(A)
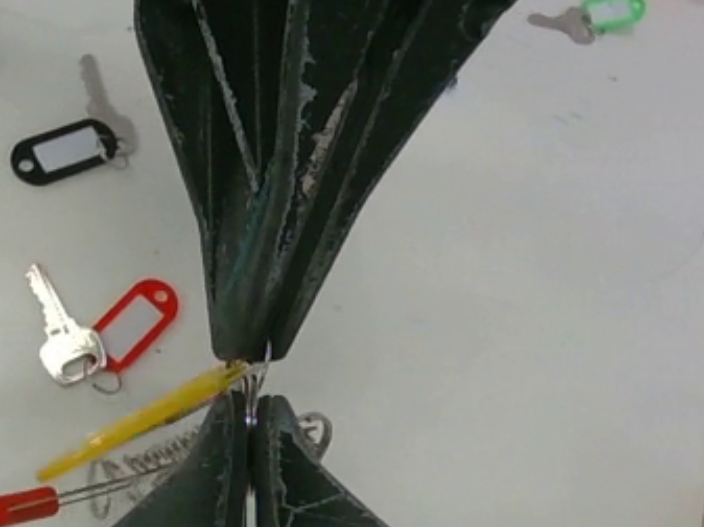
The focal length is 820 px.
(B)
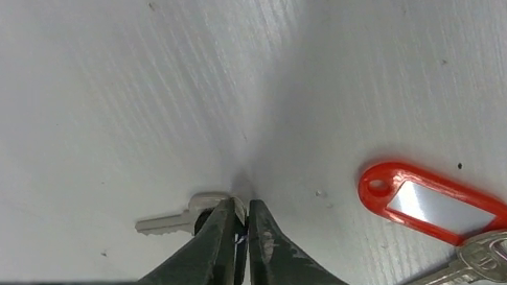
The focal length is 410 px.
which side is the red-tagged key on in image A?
Left.
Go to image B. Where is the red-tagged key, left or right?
Right.
